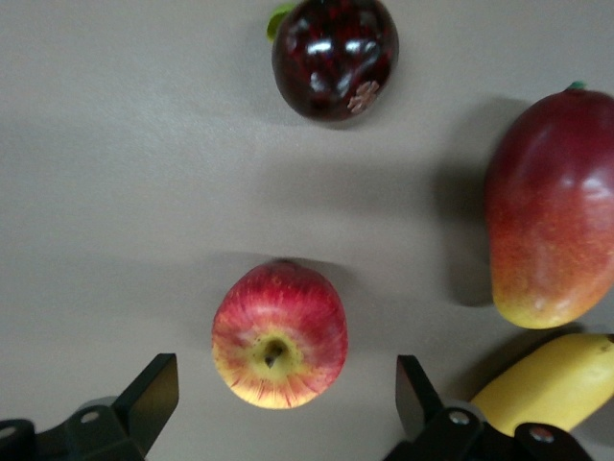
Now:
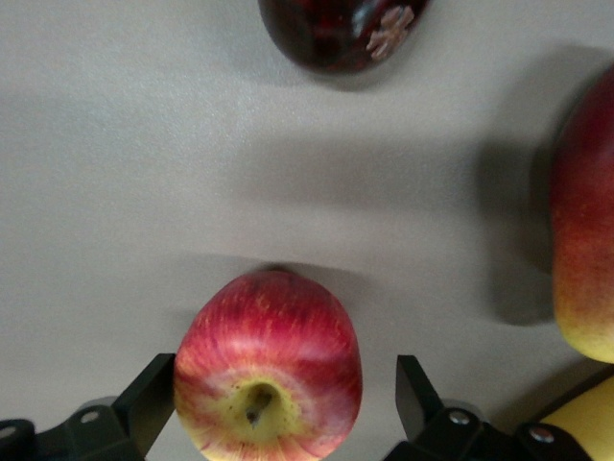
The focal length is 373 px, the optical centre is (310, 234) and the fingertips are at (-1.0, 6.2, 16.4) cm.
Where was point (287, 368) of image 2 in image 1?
[294, 325]
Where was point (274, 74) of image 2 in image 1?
[283, 117]
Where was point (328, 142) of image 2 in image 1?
[323, 167]
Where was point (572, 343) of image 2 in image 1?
[505, 316]
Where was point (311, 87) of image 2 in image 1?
[310, 127]
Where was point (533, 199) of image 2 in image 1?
[476, 209]
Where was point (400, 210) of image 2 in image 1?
[378, 217]
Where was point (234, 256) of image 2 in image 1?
[251, 253]
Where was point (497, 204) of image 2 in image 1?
[450, 212]
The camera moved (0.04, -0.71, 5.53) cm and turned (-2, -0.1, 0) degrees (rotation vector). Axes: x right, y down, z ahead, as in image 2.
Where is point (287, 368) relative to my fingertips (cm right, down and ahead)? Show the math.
Match in image 1: (294, 325)
Lens distortion: small
Corrected for the turn = (294, 325) rotated by (2, 0.1, 0) degrees = (295, 311)
Disparity in y = 311 - 368 = -57 px
Pixels from centre = 311 - 234 = 77 px
Depth = (focal length · move down - pixels from centre · move ahead) / disparity = (373 · (-0.71) - 77 · 5.53) / (-57) = (-264.83 - 425.81) / (-57) = -690.64 / (-57) = 12.1 cm
Right of the camera = (x - centre x) · depth / focal length = (287 - 310) · 12.1 / 373 = -0.7 cm
Down from the camera = (y - centre y) · depth / focal length = (368 - 234) · 12.1 / 373 = 4.3 cm
Offset = (right, down, depth) - fingertips = (-0.7, 4.3, 12.1) - (-1.0, 6.2, 16.4) = (0.3, -1.9, -4.3) cm
Between the fingers? no
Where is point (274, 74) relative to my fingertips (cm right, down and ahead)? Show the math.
Match in image 1: (283, 117)
Lens distortion: small
Corrected for the turn = (283, 117) rotated by (2, 0.1, 0) degrees = (283, 103)
Disparity in y = 103 - 74 = 29 px
Pixels from centre = 103 - 234 = -131 px
Depth = (focal length · move down - pixels from centre · move ahead) / disparity = (373 · (-0.71) - (-131) · 5.53) / 29 = (-264.83 - (-724.43)) / 29 = 459.6 / 29 = 15.8 cm
Right of the camera = (x - centre x) · depth / focal length = (274 - 310) · 15.8 / 373 = -1.5 cm
Down from the camera = (y - centre y) · depth / focal length = (74 - 234) · 15.8 / 373 = -6.8 cm
Offset = (right, down, depth) - fingertips = (-1.5, -6.8, 15.8) - (-1.0, 6.2, 16.4) = (-0.5, -13.0, -0.6) cm
Between the fingers? no
